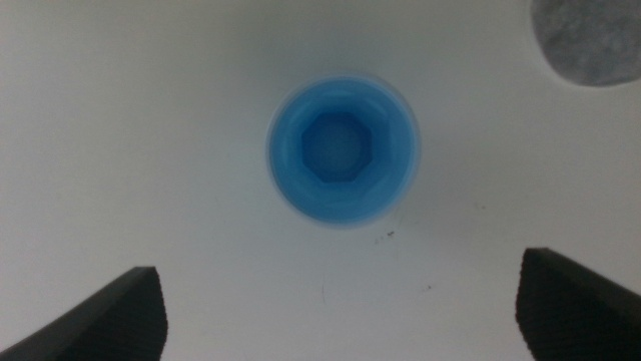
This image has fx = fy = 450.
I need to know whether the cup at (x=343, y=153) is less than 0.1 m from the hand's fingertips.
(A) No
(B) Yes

(A) No

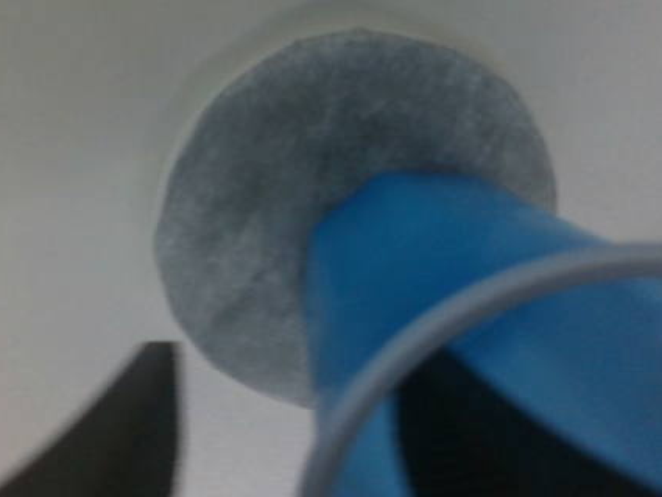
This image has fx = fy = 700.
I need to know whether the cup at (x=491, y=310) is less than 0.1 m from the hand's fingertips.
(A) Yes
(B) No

(A) Yes

